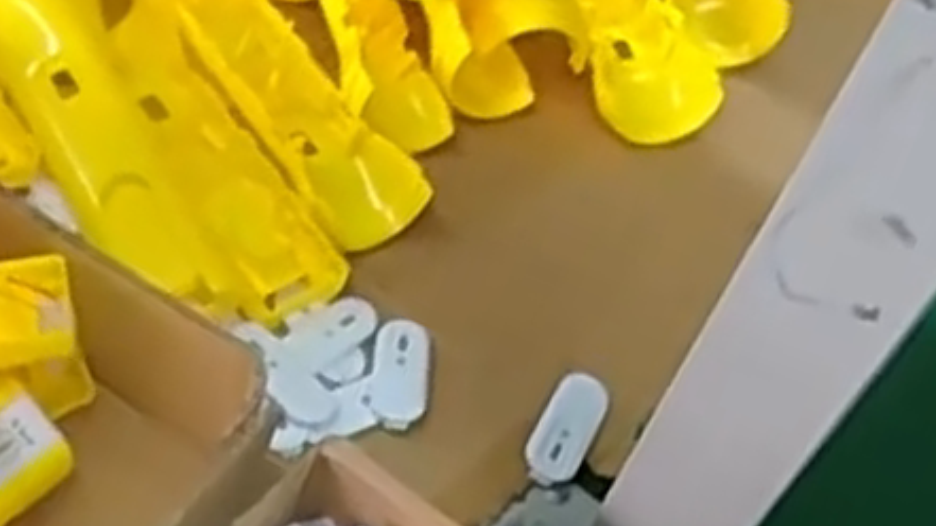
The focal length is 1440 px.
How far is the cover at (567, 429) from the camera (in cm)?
53.4
